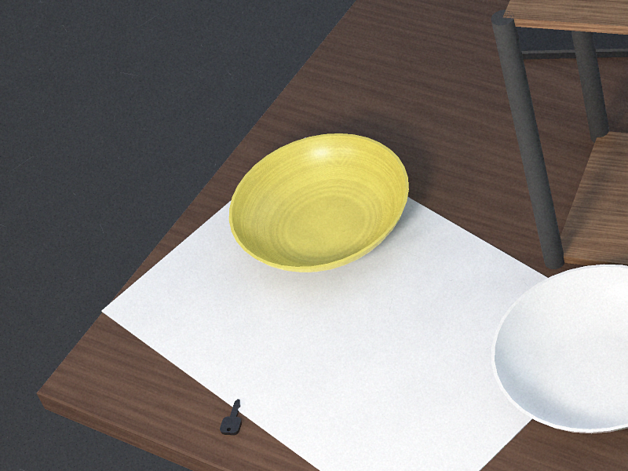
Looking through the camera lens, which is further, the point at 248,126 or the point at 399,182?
the point at 248,126

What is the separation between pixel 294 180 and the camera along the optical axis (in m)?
1.95

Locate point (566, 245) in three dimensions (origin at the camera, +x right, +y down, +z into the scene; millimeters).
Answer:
(236, 9, 1814)

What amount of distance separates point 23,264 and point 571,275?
1.51m

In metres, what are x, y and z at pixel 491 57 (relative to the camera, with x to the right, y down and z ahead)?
(0.185, -0.185, 2.025)

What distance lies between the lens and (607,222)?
1.82 metres

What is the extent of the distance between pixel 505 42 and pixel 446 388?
32.8 cm

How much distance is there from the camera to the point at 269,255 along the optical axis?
188.3cm

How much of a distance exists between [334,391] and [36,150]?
1.60 meters

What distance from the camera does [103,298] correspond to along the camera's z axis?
9.840 feet

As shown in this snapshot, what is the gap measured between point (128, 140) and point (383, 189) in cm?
138.0

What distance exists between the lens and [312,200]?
1.94 metres

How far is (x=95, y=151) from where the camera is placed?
10.608ft

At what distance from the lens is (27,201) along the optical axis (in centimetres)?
319.0

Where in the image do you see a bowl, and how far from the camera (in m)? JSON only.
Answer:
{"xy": [319, 202], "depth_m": 1.932}

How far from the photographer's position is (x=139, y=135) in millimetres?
3236

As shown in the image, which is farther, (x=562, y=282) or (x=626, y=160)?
(x=626, y=160)
